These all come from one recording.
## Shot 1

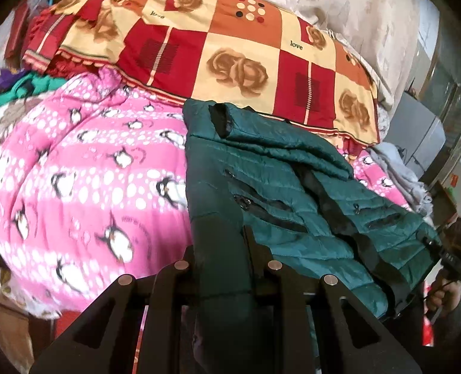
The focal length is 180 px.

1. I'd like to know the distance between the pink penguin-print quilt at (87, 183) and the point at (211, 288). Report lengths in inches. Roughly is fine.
9 in
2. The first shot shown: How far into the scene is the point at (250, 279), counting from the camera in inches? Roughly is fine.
3 in
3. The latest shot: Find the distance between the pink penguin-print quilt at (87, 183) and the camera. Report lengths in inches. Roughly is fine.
8 in
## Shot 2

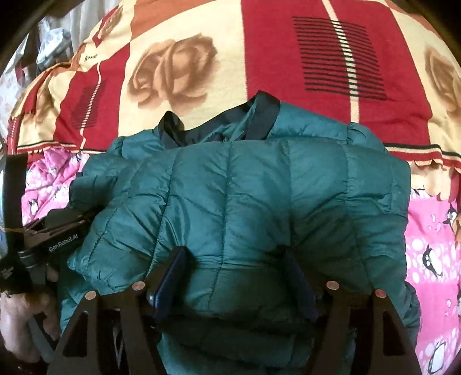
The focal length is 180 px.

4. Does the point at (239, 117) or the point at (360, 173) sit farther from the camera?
the point at (239, 117)
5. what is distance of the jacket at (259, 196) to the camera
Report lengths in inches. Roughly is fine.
5 in
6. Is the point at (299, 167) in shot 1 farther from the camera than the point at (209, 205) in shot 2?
yes
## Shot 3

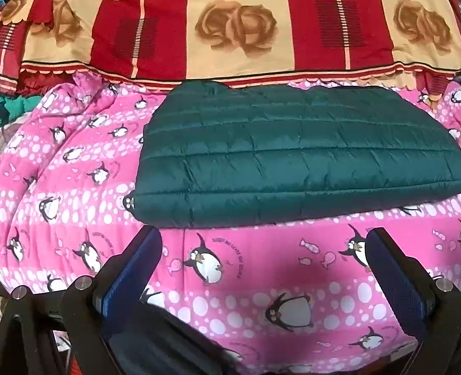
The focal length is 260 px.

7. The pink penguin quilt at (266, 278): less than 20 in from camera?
yes
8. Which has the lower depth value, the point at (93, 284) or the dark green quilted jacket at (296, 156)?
the point at (93, 284)
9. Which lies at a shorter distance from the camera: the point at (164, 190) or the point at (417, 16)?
the point at (164, 190)
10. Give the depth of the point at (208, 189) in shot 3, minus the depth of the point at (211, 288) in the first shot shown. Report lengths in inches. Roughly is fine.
8 in
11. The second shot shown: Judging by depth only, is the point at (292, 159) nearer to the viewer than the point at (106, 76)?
yes
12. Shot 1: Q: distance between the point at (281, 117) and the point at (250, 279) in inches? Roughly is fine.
24 in
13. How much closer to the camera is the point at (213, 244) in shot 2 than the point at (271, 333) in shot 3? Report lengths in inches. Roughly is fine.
6 in
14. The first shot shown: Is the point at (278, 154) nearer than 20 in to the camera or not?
yes
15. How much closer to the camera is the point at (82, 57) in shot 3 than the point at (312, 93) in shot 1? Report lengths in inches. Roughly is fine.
3 in
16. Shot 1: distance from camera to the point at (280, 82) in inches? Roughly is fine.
22 in
